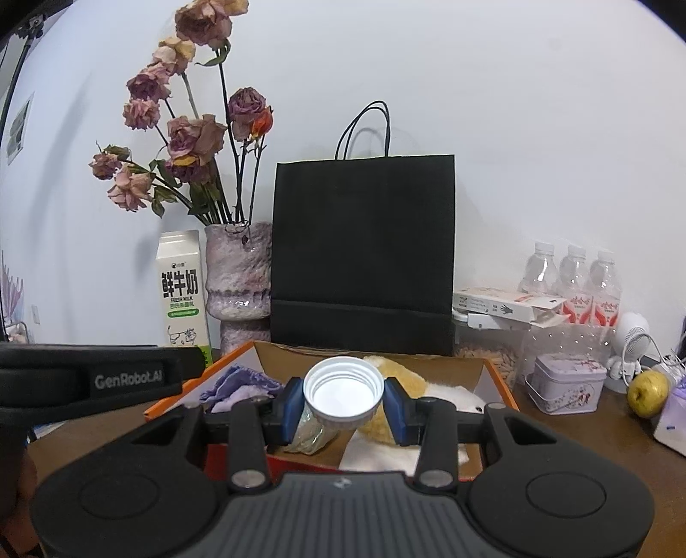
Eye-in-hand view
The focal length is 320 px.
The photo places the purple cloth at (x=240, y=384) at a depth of 28.4 cm.
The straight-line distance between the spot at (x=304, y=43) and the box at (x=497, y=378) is 65.4 cm.
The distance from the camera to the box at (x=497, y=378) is 32.3 cm.
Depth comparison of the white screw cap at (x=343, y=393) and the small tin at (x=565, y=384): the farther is the small tin.
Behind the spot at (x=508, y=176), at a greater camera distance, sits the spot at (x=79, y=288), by 34.1 cm.
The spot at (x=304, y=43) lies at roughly 45.4 cm from the camera.
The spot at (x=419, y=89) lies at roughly 43.2 cm from the camera.
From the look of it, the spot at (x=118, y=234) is 67.1 cm from the camera.
